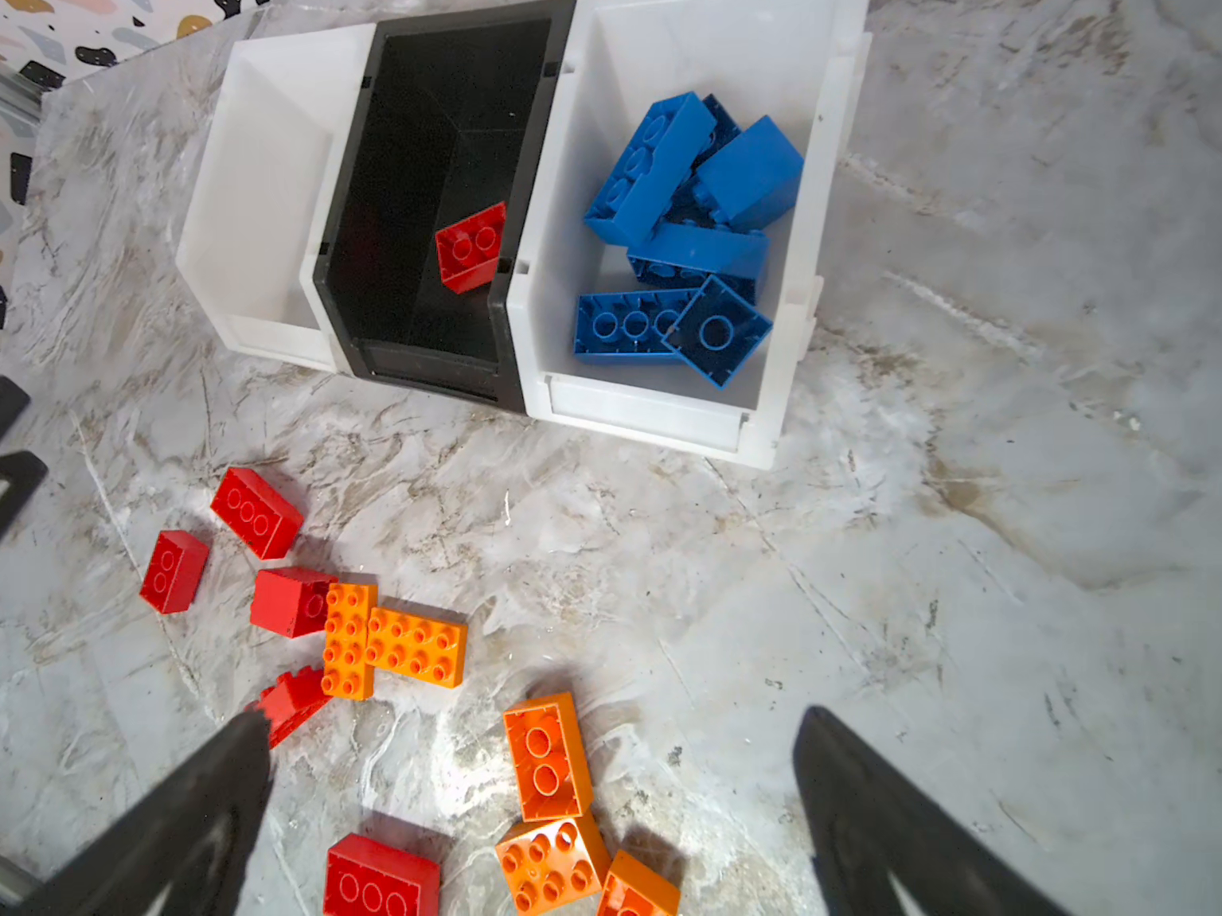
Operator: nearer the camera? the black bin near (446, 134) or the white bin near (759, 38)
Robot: The white bin is nearer the lens.
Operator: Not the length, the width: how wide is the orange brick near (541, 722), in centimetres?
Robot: 4 centimetres wide.
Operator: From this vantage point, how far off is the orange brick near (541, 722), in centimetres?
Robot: 27 centimetres or so.
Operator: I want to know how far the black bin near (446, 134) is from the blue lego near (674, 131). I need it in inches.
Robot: Straight line: 7 inches.
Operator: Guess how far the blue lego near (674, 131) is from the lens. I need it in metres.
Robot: Estimated at 0.24 metres.
